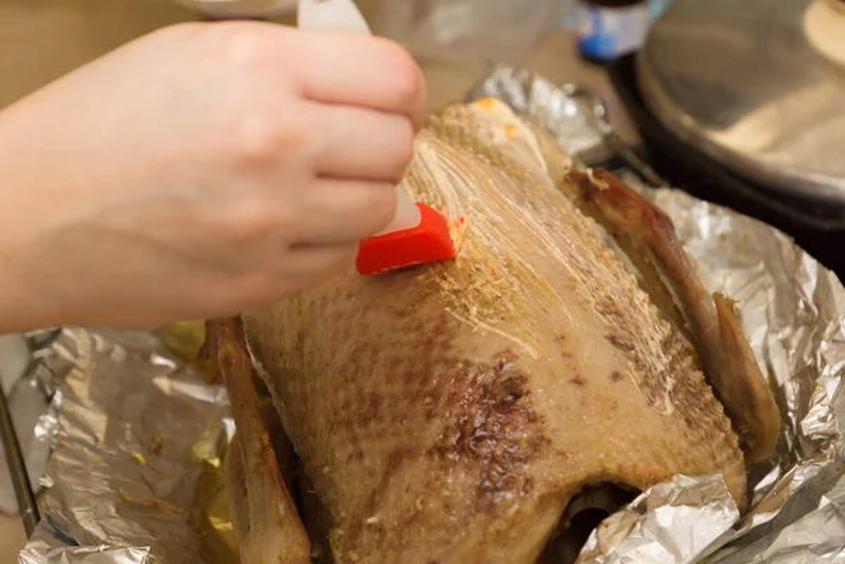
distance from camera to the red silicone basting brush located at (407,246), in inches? 16.4 inches.
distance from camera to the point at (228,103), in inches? 12.8 inches.
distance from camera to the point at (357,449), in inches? 16.5 inches.
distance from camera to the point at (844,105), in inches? 22.1 inches.
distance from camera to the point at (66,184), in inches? 12.8 inches.
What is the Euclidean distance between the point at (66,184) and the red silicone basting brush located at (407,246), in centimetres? 13.0 centimetres.
